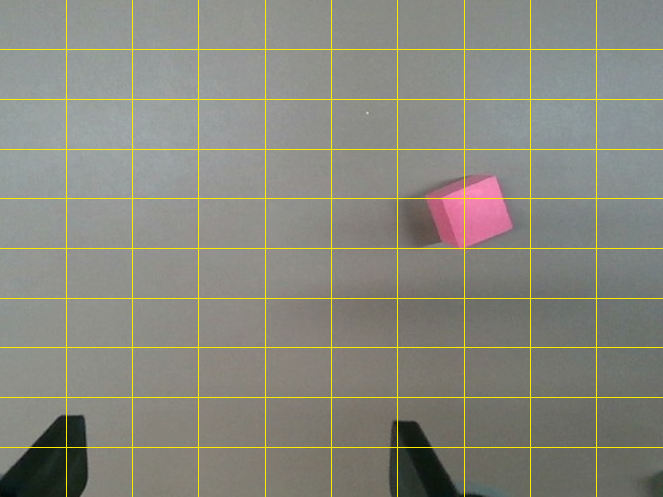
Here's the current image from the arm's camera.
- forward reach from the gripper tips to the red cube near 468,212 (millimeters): 378
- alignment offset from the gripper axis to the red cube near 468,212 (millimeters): 213 right, 73 up
